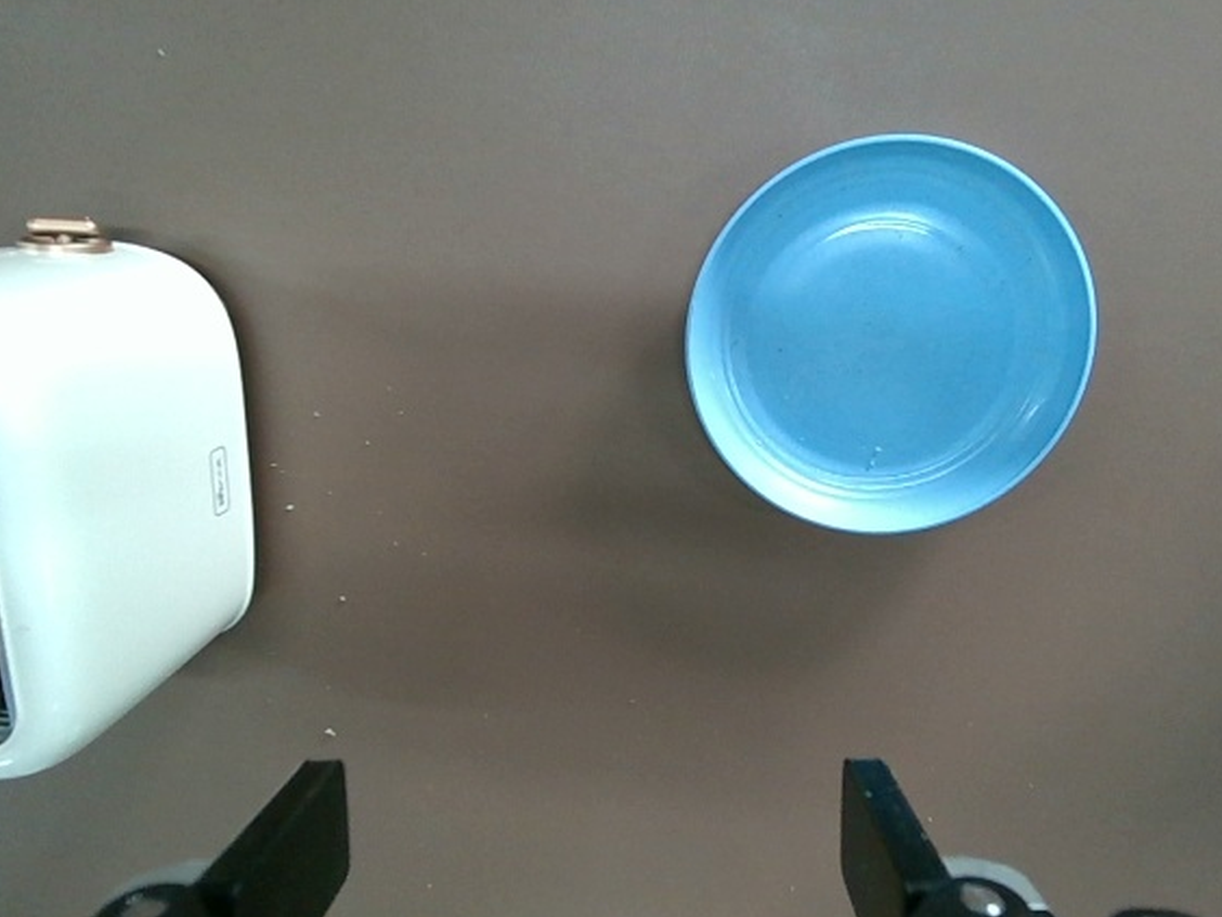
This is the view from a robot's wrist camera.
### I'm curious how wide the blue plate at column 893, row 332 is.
19.8 centimetres wide.

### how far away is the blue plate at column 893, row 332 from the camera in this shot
Maybe 43.2 centimetres.

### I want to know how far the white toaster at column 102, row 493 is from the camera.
That's 36.2 centimetres.

